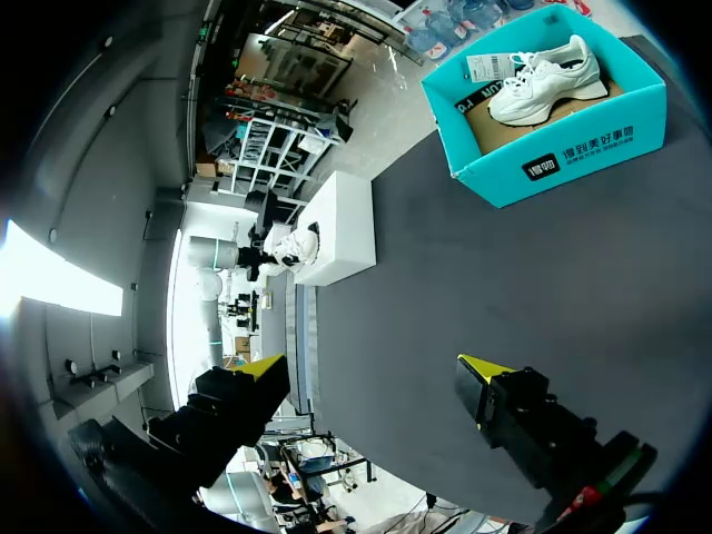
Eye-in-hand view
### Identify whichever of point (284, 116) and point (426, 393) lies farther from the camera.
point (284, 116)

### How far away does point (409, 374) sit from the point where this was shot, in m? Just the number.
0.54

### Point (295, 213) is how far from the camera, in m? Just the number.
4.09

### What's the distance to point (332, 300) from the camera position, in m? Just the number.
0.93

